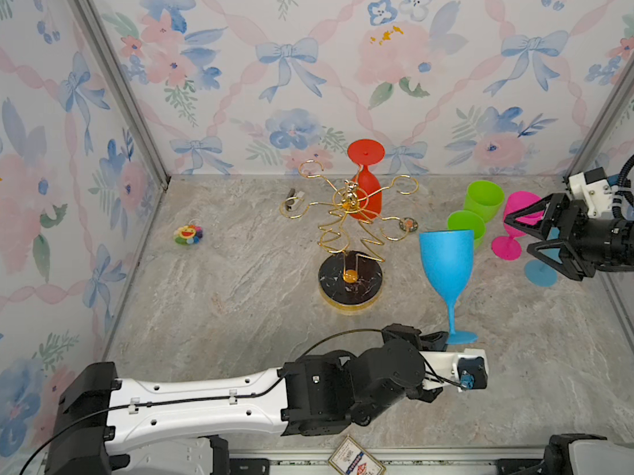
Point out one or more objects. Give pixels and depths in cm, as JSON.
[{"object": "diamond printed card", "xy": [350, 458], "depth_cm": 76.7}, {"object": "small white grey device", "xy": [293, 195], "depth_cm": 116.7}, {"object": "round green red badge", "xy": [410, 226], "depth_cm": 112.2}, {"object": "colourful small toy", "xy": [190, 234], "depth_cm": 108.5}]
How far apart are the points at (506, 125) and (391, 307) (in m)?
0.579
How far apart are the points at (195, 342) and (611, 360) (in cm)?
88.4
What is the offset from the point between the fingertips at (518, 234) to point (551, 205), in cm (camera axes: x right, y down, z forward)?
0.8, -3.9, -8.5
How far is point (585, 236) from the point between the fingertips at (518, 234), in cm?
11.1
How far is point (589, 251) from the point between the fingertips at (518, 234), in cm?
11.6
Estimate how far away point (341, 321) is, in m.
0.955
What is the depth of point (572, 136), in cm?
115.8
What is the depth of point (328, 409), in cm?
48.2
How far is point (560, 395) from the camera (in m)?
0.861
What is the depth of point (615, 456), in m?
0.562
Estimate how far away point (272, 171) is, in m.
1.246
